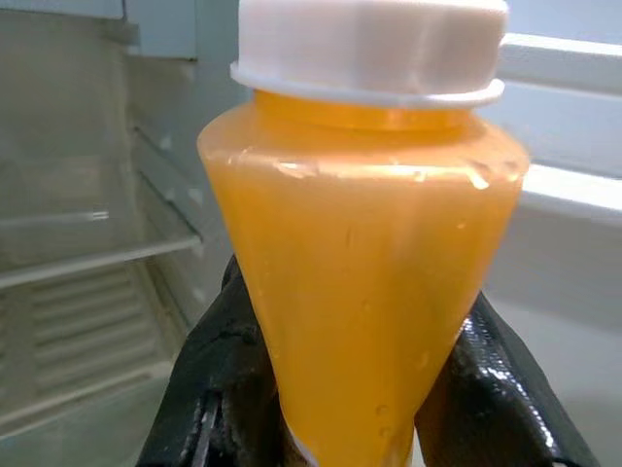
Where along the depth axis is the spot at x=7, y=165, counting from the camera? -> 0.518 m
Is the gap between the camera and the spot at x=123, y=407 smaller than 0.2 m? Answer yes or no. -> no
